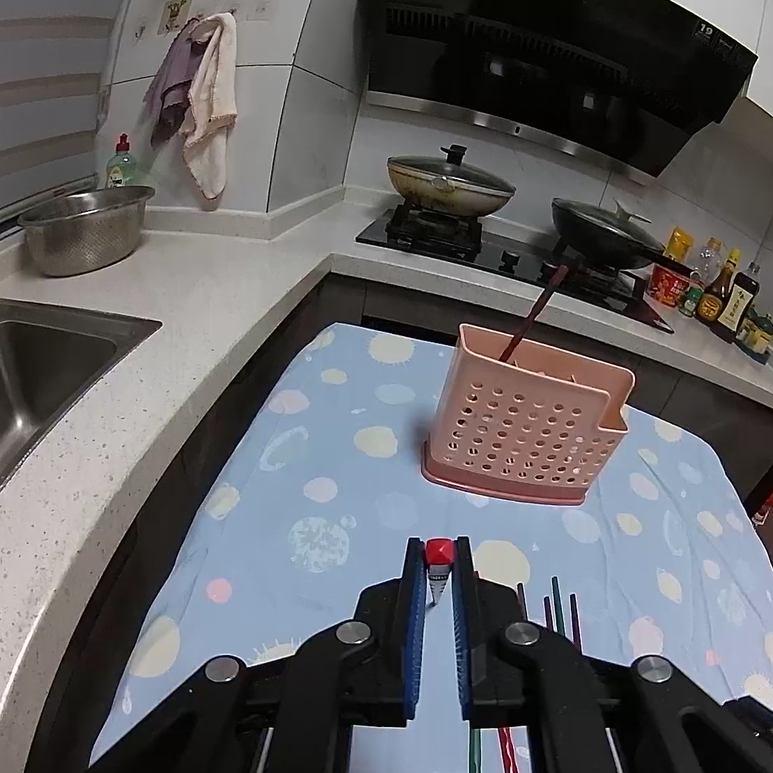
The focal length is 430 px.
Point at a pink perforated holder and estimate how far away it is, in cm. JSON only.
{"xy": [532, 427], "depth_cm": 37.9}
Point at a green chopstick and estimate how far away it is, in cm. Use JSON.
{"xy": [473, 735], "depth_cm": 24.1}
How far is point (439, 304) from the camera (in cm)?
79.7
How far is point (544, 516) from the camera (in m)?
0.426
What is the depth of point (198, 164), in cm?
59.6
